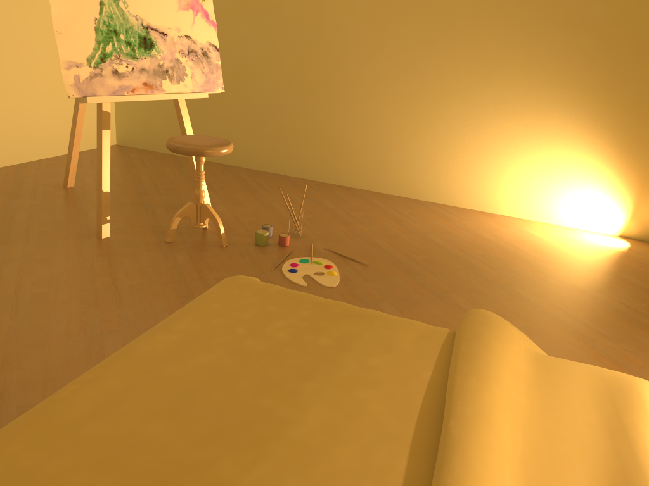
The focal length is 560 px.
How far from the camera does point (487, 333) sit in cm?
137

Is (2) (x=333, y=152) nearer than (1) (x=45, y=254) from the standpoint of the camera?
No

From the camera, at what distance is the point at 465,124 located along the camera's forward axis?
4054 mm

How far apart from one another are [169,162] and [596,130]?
3.31 meters

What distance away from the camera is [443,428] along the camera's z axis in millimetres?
1025

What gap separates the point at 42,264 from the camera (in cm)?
266

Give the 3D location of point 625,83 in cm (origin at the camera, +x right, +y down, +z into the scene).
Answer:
(194, -102, 361)

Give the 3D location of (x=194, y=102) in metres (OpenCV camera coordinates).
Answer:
(-1.12, -1.21, 4.83)

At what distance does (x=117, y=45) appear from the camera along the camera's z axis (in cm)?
294

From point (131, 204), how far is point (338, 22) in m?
2.01

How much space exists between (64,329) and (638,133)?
3559 millimetres

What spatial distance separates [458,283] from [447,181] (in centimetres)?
152

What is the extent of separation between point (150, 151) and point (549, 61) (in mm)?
3393

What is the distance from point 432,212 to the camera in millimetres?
4053

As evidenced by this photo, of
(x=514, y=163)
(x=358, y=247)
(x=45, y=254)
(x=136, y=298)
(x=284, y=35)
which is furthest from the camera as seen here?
(x=284, y=35)

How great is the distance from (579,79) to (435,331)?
9.60 feet

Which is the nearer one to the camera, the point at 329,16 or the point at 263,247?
the point at 263,247

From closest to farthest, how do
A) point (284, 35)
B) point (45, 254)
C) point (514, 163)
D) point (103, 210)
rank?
1. point (45, 254)
2. point (103, 210)
3. point (514, 163)
4. point (284, 35)

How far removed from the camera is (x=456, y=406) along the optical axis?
107 centimetres

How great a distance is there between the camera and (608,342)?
7.93 ft

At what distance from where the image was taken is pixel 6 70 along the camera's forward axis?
406cm

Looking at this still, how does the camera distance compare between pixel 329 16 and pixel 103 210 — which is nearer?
pixel 103 210

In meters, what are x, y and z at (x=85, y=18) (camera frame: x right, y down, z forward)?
(-1.19, -1.12, 2.79)
